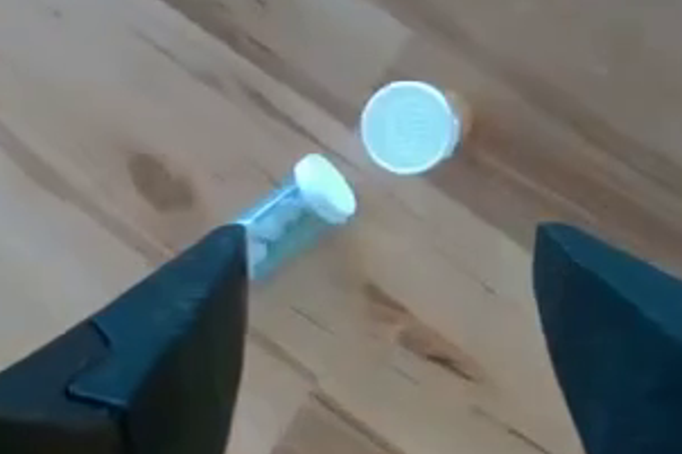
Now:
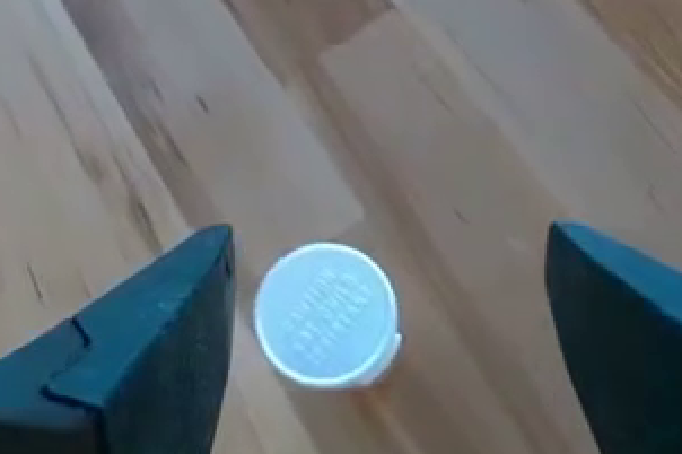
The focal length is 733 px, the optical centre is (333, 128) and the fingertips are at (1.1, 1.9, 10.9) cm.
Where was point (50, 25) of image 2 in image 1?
out of view
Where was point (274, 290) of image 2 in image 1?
[370, 125]
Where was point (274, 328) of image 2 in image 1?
[383, 152]
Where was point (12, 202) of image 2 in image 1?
[173, 129]
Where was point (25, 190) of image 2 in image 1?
[177, 118]
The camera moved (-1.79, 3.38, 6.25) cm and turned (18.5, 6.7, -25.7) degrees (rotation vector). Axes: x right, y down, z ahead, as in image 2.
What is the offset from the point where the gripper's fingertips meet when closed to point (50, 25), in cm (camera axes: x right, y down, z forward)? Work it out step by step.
In image 1: out of view, so can't triangulate
Estimated depth ≈ 24.2 cm
Right of the camera = (x - centre x) · depth / focal length = (50 - 333) · 24.2 / 733 = -9.3 cm
Down from the camera = (y - centre y) · depth / focal length = (25 - 128) · 24.2 / 733 = -3.4 cm
Offset = (right, down, depth) - fingertips = (-9.3, -3.4, 24.2) - (1.1, 1.9, 10.9) = (-10.4, -5.3, 13.3) cm
Between the fingers? no
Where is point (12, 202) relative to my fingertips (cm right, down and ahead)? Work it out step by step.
In image 1: (173, 129)
Lens distortion: small
Without the rotation = (173, 129) rotated by (-18.5, -6.7, 25.7) degrees = (37, 273)
Shift in y = 273 - 202 = 71 px
Pixels from centre = 273 - 128 = 145 px
Depth = (focal length · move down - pixels from centre · move ahead) / shift = (733 · 3.38 - 145 · 6.25) / 71 = (2477.54 - 906.25) / 71 = 1571.29 / 71 = 22.1 cm
Right of the camera = (x - centre x) · depth / focal length = (12 - 333) · 22.1 / 733 = -9.7 cm
Down from the camera = (y - centre y) · depth / focal length = (202 - 128) · 22.1 / 733 = 2.2 cm
Offset = (right, down, depth) - fingertips = (-9.7, 2.2, 22.1) - (1.1, 1.9, 10.9) = (-10.8, 0.3, 11.2) cm
Between the fingers? no
